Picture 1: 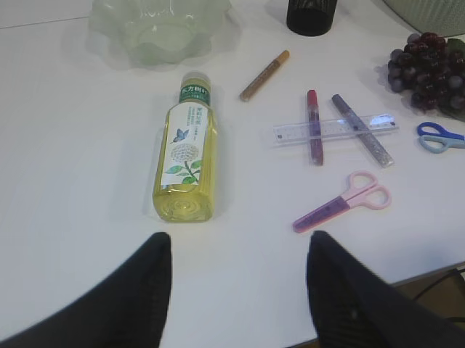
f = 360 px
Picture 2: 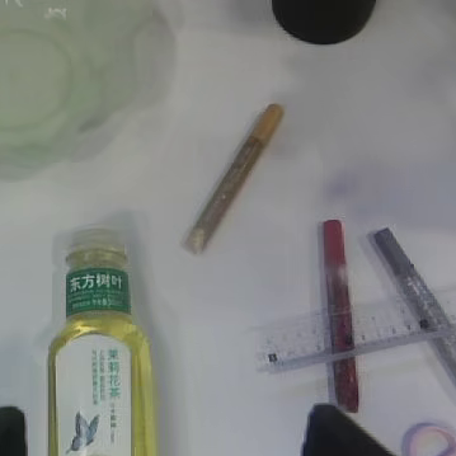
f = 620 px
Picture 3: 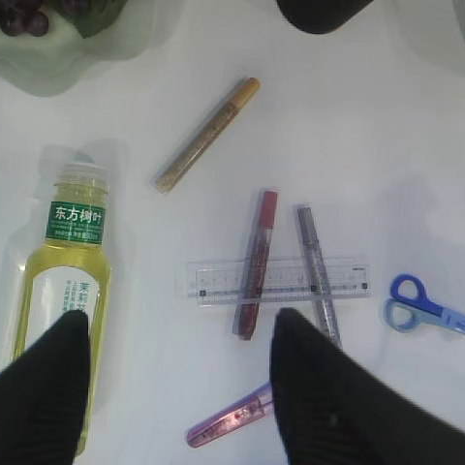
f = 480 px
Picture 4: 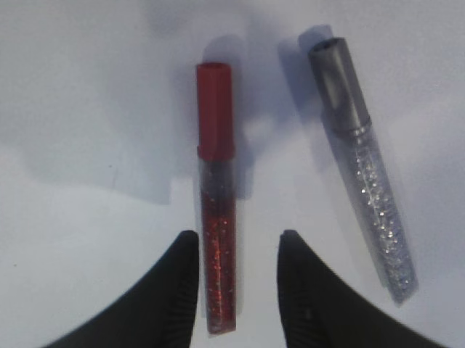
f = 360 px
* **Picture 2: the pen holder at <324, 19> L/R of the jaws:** right
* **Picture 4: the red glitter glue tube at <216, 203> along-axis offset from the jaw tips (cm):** 2.1
